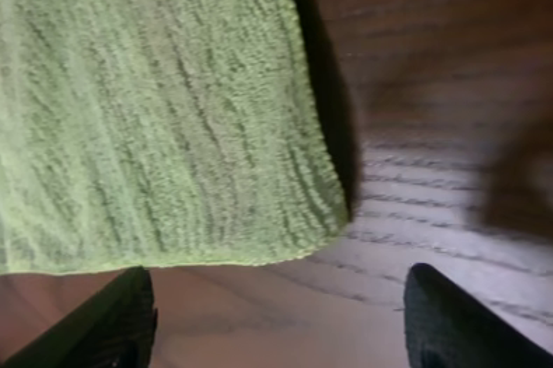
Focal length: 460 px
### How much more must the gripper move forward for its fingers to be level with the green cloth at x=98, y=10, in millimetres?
approx. 99 mm

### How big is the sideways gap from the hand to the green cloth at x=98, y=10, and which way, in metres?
left by 0.065 m

